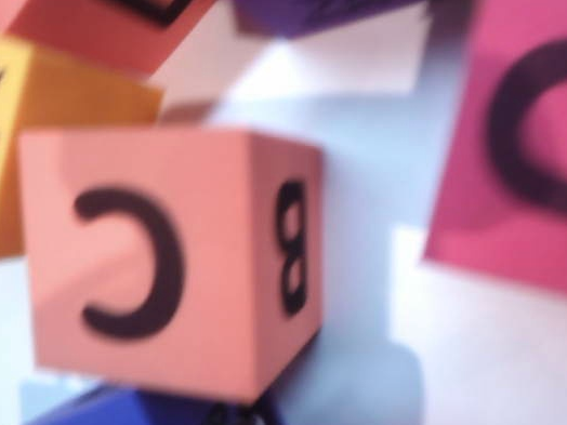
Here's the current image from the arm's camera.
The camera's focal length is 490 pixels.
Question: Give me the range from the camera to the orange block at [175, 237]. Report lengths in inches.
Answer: approx. 3.5 inches

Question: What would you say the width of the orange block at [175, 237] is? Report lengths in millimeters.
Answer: approx. 67 millimeters

